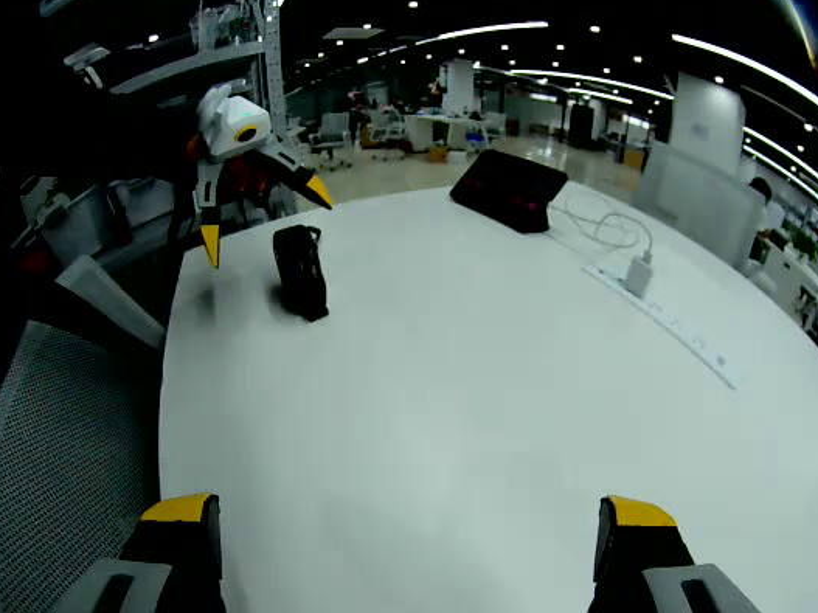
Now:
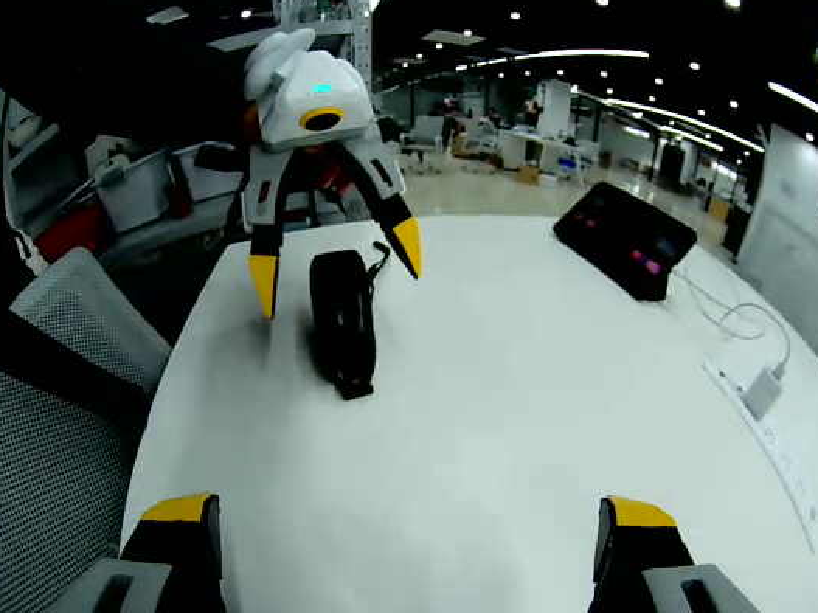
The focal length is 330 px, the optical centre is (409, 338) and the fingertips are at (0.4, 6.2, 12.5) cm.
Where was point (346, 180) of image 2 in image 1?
[273, 181]
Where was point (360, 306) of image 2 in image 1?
[312, 257]
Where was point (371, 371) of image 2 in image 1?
[325, 300]
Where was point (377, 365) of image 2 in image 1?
[328, 300]
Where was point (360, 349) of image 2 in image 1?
[316, 287]
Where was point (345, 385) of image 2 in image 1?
[309, 313]
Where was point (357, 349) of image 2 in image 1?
[314, 287]
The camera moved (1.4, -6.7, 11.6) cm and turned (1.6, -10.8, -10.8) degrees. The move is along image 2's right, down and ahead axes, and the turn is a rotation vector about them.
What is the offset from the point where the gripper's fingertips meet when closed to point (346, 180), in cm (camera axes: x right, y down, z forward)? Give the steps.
In image 1: (273, 181)
Lens distortion: too large to triangulate
Depth ≈ 25.0 cm
Right of the camera ≈ -5.2 cm
Down from the camera ≈ -13.2 cm
From the fingertips = (right, down, depth) - fingertips = (-5.2, -13.2, 25.0) - (0.4, 6.2, 12.5) = (-5.6, -19.4, 12.5) cm
Is that point where the fingertips would close? no
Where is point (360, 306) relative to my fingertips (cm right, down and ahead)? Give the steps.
In image 1: (312, 257)
Lens distortion: too large to triangulate
Depth ≈ 24.0 cm
Right of the camera = (x - centre x) * depth / focal length = (360 - 409) * 24.0 / 330 = -3.6 cm
Down from the camera = (y - centre y) * depth / focal length = (306 - 338) * 24.0 / 330 = -2.3 cm
From the fingertips = (right, down, depth) - fingertips = (-3.6, -2.3, 24.0) - (0.4, 6.2, 12.5) = (-4.0, -8.5, 11.5) cm
Is that point where the fingertips would close? no
